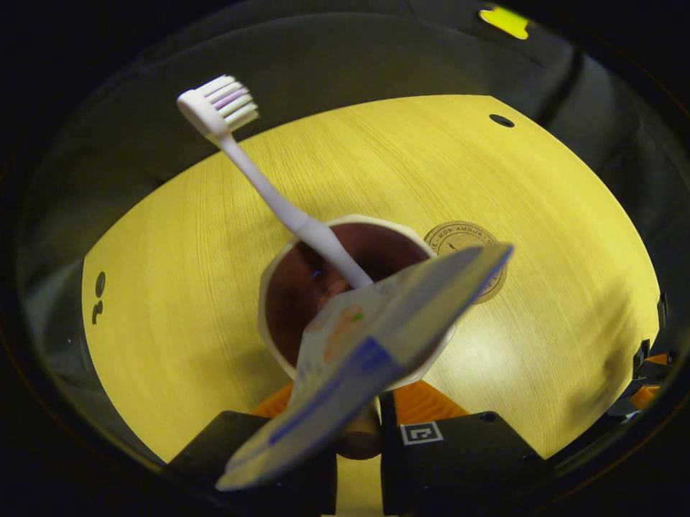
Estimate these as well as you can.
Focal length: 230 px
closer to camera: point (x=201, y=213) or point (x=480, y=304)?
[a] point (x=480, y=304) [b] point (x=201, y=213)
a
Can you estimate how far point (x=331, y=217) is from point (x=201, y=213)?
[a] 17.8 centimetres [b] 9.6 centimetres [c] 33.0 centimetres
a
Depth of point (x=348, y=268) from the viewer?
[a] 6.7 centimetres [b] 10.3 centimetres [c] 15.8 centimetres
b
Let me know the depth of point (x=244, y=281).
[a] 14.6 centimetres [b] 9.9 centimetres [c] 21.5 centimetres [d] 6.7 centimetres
c
